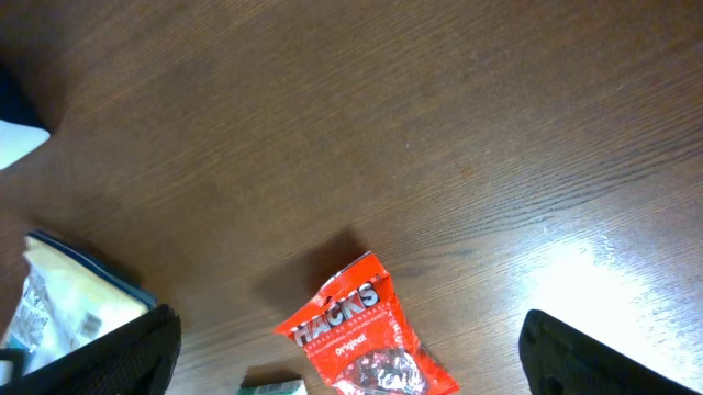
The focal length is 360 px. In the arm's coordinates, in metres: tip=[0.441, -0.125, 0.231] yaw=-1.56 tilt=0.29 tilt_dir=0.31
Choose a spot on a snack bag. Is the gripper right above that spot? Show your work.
Snack bag: pixel (353, 333)
Where the gripper would land: (372, 194)
Gap right in the image ≈ -0.014 m
Gap up in the image ≈ -0.119 m
Image right, in the arm's axes = (cos(yaw), sin(yaw)) = (cos(-1.56), sin(-1.56)) = (0.011, -1.000)
Image up, in the arm's axes = (-sin(yaw), cos(yaw)) = (1.000, 0.011)
Move = gap right * image right + gap up * image up = -0.014 * (0.011, -1.000) + (-0.119) * (1.000, 0.011) = (-0.119, 0.013) m
New position = tip + move = (0.441, -0.125) + (-0.119, 0.013) = (0.322, -0.112) m
Distance to move = sqrt((-0.119)^2 + 0.013^2) = 0.120 m
Lined up (within 0.02 m)? 0.120 >= 0.02, so no
